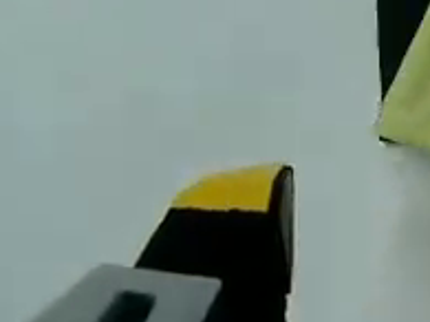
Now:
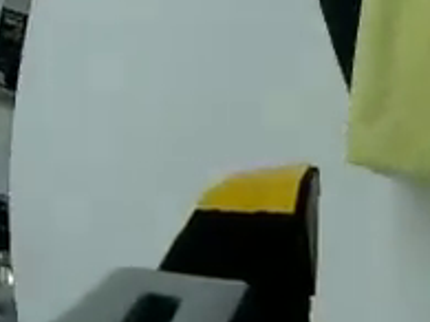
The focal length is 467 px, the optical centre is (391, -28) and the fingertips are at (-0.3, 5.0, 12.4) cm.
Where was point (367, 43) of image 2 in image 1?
[422, 44]
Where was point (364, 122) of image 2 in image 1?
[403, 107]
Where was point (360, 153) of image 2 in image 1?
[393, 131]
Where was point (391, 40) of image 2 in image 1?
out of view
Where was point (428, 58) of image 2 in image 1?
out of view
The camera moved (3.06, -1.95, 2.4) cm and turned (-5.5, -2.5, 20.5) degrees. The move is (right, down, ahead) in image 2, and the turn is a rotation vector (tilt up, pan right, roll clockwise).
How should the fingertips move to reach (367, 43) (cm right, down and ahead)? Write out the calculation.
Match in image 1: (422, 44)
Lens distortion: small
With the camera's turn undone = (422, 44) rotated by (5.5, 2.5, -20.5) degrees = (457, -19)
Shift in x = 457 − 367 = 90 px
Pixels from centre = 457 − 391 = 66 px
Depth = (focal length × move right − pixels from centre × move ahead) / shift = (467 × 3.06 − 66 × 2.4) / 90 = (1429.02 − 158.4) / 90 = 1270.62 / 90 = 14.1 cm
Right of the camera = (x − centre x) × depth / focal length = (367 − 391) × 14.1 / 467 = -0.7 cm
Down from the camera = (y − centre y) × depth / focal length = (43 − (-28)) × 14.1 / 467 = 2.1 cm
From the fingertips = (right, down, depth) − fingertips = (-0.7, 2.1, 14.1) − (-0.3, 5.0, 12.4) = (-0.4, -2.9, 1.7) cm
Between the fingers? no
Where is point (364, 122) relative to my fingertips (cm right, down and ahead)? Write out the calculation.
Match in image 1: (403, 107)
Lens distortion: small
With the camera's turn undone = (403, 107) rotated by (5.5, 2.5, -20.5) degrees = (460, 45)
Shift in x = 460 − 364 = 96 px
Pixels from centre = 460 − 391 = 69 px
Depth = (focal length × move right − pixels from centre × move ahead) / shift = (467 × 3.06 − 69 × 2.4) / 96 = (1429.02 − 165.6) / 96 = 1263.42 / 96 = 13.2 cm
Right of the camera ≈ -0.8 cm
Down from the camera ≈ 4.4 cm
From the fingertips = (right, down, depth) − fingertips = (-0.8, 4.4, 13.2) − (-0.3, 5.0, 12.4) = (-0.5, -0.6, 0.8) cm
Between the fingers? maybe
